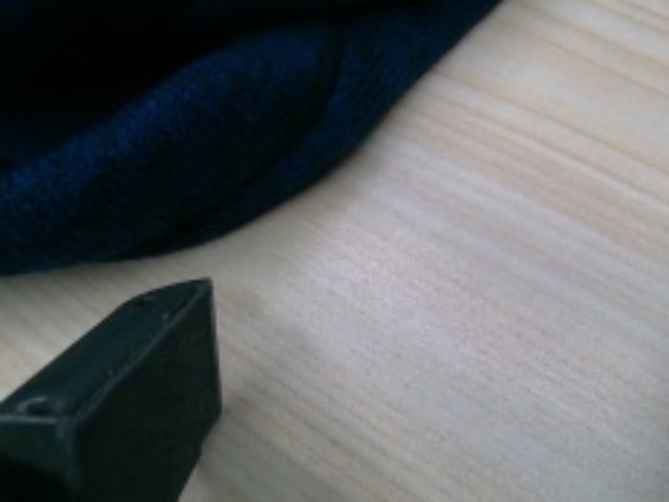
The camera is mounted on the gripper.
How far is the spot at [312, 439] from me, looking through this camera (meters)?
~0.113m
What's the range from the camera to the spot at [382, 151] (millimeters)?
~138mm
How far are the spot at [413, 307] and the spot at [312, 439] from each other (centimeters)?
~3.1cm
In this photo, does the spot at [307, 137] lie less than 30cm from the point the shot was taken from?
yes
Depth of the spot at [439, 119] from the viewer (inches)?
~5.4in
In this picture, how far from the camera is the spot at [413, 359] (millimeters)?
~116mm
